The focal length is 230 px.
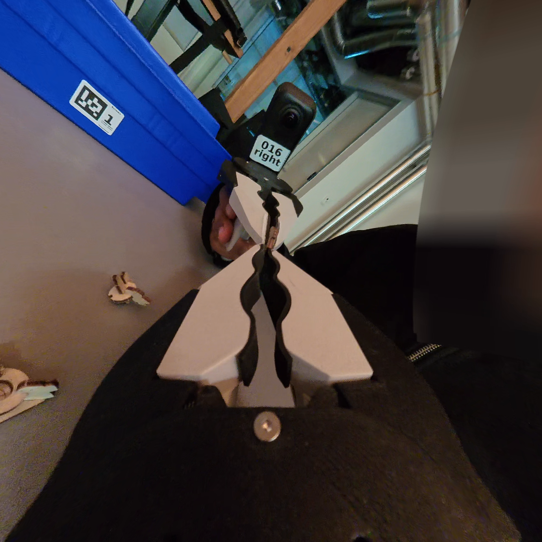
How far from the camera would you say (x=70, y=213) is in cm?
17.5

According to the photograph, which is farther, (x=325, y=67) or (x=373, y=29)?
(x=325, y=67)

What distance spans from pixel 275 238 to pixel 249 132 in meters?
2.548

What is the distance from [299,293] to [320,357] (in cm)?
3.1

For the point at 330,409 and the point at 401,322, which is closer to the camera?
the point at 330,409

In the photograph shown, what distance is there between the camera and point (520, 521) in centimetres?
16.6

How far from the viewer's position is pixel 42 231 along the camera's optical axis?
0.149 m

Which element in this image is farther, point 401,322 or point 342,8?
point 342,8

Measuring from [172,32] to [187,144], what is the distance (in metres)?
6.958

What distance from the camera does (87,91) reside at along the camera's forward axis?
23.1 cm

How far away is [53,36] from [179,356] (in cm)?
31.5

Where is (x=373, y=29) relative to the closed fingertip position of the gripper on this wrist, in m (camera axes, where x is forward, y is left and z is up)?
(2.684, -1.284, 2.995)

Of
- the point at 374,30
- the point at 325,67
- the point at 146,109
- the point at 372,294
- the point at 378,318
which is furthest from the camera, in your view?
the point at 325,67

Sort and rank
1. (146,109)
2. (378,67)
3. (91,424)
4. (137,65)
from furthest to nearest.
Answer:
(378,67) > (146,109) > (137,65) > (91,424)

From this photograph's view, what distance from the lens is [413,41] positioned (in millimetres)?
2387

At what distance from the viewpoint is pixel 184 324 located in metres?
0.080

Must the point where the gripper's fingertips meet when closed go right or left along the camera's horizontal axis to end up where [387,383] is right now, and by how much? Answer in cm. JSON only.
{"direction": "right", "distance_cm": 3.2}

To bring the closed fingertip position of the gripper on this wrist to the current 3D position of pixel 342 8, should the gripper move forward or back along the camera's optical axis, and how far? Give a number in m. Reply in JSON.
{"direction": "forward", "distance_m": 2.730}

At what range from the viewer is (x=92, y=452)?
0.161 ft

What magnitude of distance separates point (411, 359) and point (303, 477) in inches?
10.29

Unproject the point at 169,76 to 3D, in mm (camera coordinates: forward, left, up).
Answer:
(384, 171, 328)

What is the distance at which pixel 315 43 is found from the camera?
418.1cm

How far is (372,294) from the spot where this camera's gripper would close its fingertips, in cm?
22.5

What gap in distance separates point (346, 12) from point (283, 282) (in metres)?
4.449

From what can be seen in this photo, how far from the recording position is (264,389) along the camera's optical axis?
0.752ft

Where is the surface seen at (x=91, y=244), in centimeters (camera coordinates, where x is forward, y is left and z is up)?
(17.2, 13.6, 2.0)

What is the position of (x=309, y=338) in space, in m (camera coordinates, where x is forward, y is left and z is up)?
(0.075, -0.013, -0.022)
